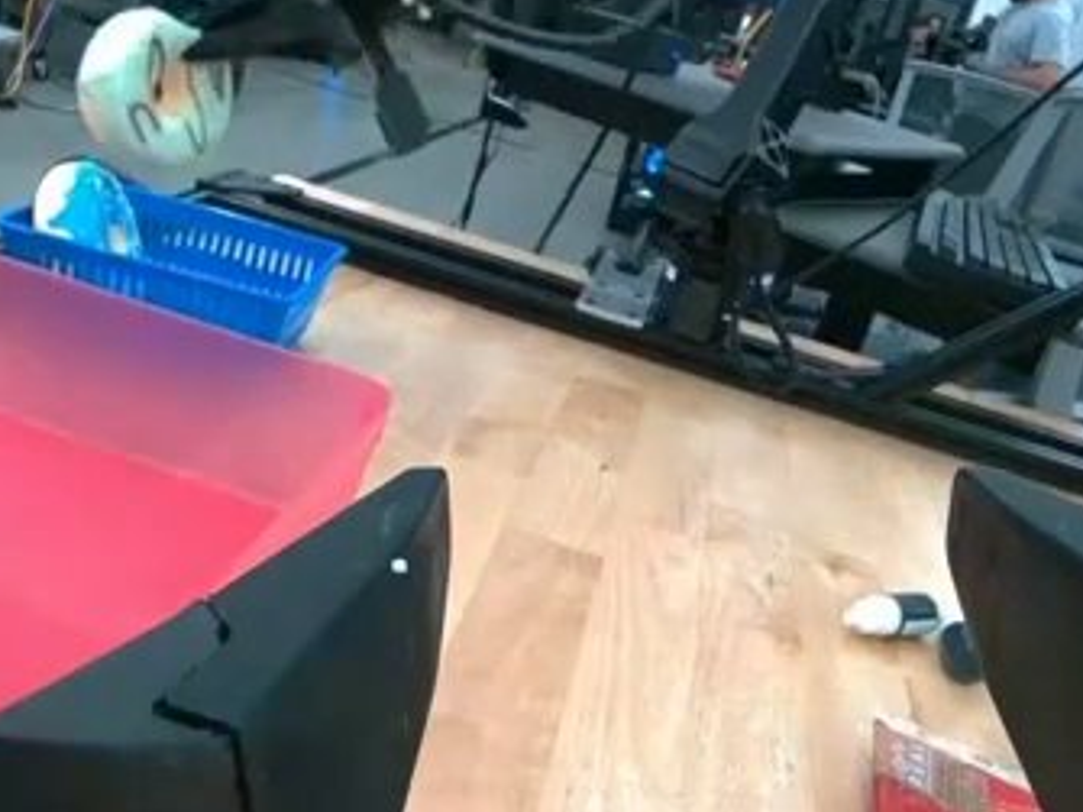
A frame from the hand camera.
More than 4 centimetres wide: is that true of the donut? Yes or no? Yes
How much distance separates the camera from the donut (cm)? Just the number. 50.3
